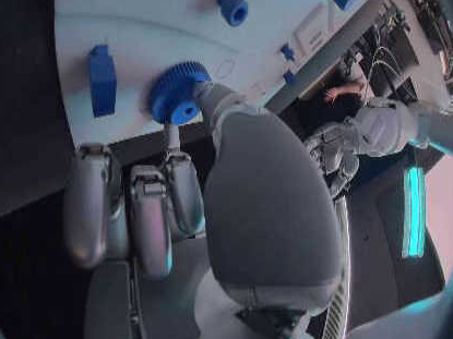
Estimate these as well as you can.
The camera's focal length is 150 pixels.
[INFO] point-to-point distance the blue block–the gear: 75mm
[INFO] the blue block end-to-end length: 33mm
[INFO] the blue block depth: 56mm
